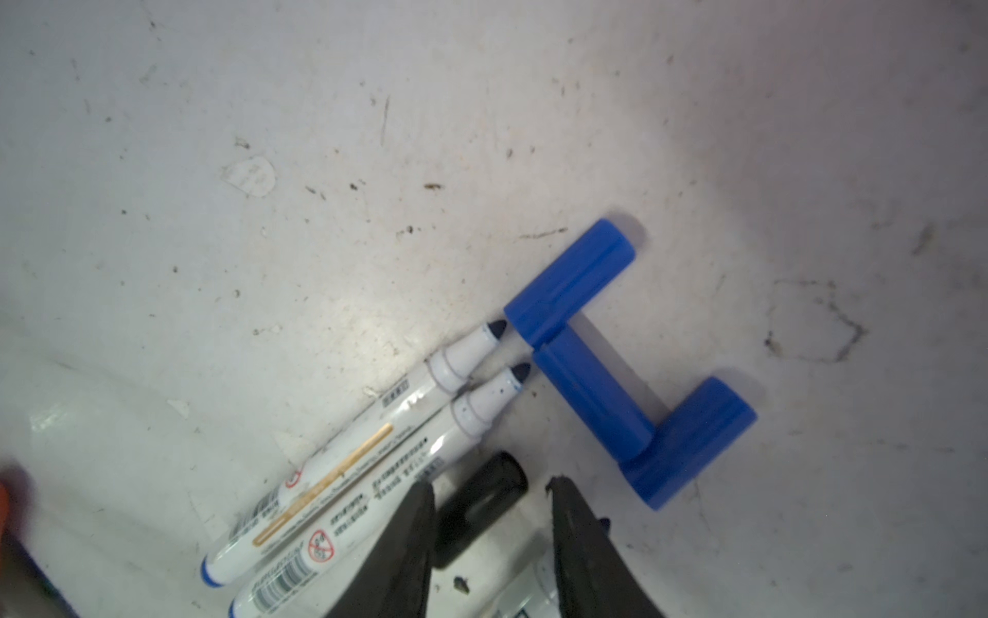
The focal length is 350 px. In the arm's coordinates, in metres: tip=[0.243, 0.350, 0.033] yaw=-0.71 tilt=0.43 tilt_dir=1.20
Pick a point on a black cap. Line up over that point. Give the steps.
Black cap: at (495, 487)
Going straight down, the gripper lands at: (487, 485)
Gap right in the image ≈ 0.003 m
Gap up in the image ≈ 0.000 m
Image right, in the arm's axes = (cos(yaw), sin(yaw)) = (cos(-0.71), sin(-0.71)) = (0.758, -0.652)
Image up, in the arm's axes = (-sin(yaw), cos(yaw)) = (0.652, 0.758)
Move = gap right × image right + gap up × image up = 0.003 × (0.758, -0.652) + 0.000 × (0.652, 0.758) = (0.002, -0.002) m
Target = tip + move = (0.243, 0.350) + (0.002, -0.002) = (0.245, 0.348) m
Length of the move = √(0.002² + (-0.002)²) = 0.003 m
Already lined up (within 0.02 m)? 0.003 < 0.02, so yes
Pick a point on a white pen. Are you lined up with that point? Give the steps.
White pen: at (423, 391)
Going straight down, the gripper lands at: (487, 485)
Gap right in the image ≈ -0.017 m
Gap up in the image ≈ 0.028 m
Image right, in the arm's axes = (cos(yaw), sin(yaw)) = (cos(-0.71), sin(-0.71)) = (0.758, -0.652)
Image up, in the arm's axes = (-sin(yaw), cos(yaw)) = (0.652, 0.758)
Move = gap right × image right + gap up × image up = -0.017 × (0.758, -0.652) + 0.028 × (0.652, 0.758) = (0.005, 0.032) m
Target = tip + move = (0.243, 0.350) + (0.005, 0.032) = (0.248, 0.382) m
Length of the move = √(0.005² + 0.032²) = 0.032 m
Lined up (within 0.02 m)? 0.032 ≥ 0.02, so no
